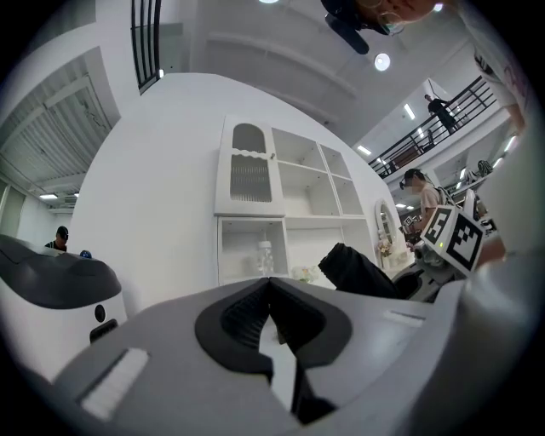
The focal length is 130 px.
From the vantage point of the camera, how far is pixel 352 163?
1.62m

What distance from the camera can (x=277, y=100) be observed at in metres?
1.49

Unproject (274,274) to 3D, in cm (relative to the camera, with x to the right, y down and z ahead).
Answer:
(1.4, 24.1, 50.6)

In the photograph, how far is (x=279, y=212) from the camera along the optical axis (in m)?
0.55

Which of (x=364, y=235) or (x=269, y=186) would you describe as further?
(x=364, y=235)

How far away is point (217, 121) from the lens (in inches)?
36.88

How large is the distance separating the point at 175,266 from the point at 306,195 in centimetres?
99.6

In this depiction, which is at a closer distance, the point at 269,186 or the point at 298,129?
the point at 269,186

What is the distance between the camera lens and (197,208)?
0.67 meters

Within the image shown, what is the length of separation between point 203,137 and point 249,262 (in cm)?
97.0

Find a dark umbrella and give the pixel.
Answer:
(358, 272)

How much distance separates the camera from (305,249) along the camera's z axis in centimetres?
85.4

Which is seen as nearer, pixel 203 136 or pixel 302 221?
pixel 302 221

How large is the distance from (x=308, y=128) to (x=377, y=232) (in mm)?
1603

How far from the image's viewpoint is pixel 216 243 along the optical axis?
43.9 centimetres

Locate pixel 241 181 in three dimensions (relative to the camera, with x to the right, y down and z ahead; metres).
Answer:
(-0.128, -0.150, 0.535)

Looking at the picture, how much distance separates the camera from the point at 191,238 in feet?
2.02

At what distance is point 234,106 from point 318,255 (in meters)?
1.66
